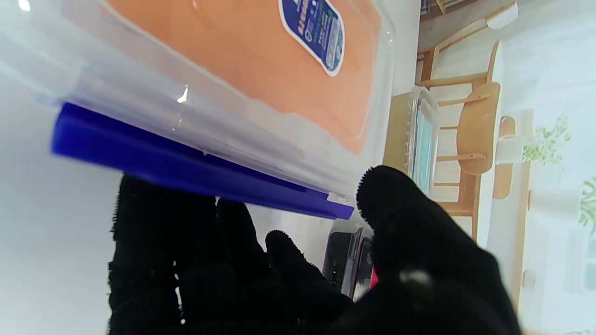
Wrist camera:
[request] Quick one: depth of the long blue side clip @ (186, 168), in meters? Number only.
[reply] 0.090
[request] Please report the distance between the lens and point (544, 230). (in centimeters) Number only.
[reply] 37.6
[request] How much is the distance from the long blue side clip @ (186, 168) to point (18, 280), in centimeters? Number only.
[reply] 8.8
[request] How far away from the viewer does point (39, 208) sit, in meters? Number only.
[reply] 0.106
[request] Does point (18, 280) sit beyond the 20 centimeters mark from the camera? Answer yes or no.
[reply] no
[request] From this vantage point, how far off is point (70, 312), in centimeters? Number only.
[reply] 11.4
